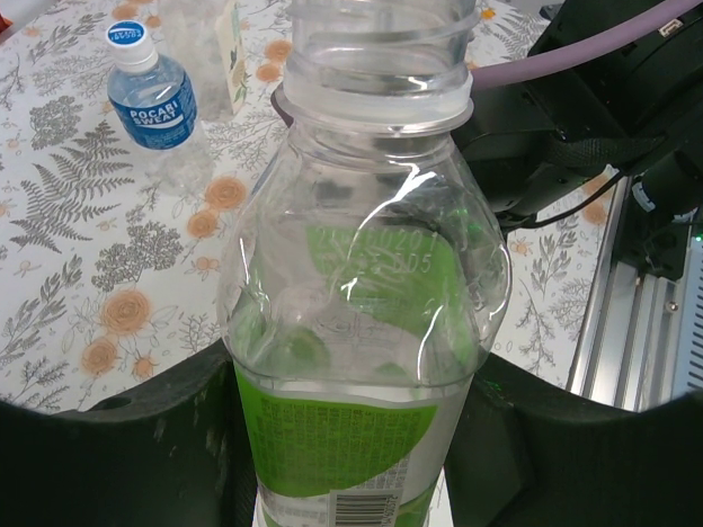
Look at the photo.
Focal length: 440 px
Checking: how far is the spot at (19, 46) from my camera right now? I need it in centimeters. 50.1
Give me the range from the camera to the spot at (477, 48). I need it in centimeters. 58.3
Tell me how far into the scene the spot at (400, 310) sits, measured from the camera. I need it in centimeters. 8.1
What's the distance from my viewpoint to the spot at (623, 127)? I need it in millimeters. 200
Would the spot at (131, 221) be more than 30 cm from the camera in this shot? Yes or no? Yes
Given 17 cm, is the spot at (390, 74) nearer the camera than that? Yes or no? Yes
